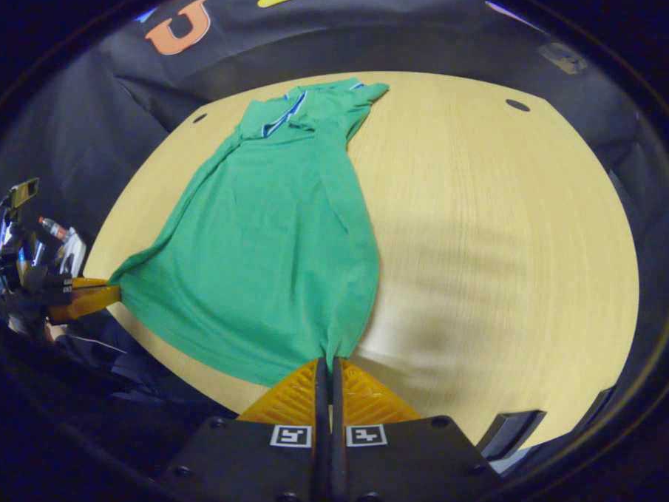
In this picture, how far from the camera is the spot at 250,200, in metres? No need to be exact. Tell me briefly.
The spot at 250,200 sits 0.28 m from the camera.

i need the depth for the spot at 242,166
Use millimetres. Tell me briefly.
Looking through the camera, the spot at 242,166 is about 318 mm away.

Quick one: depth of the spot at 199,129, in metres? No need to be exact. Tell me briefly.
Looking through the camera, the spot at 199,129 is about 0.49 m away.

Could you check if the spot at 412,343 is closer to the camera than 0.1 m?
nope

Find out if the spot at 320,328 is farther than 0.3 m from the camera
nope

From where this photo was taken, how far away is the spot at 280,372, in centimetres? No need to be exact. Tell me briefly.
The z-distance from the camera to the spot at 280,372 is 17 cm.

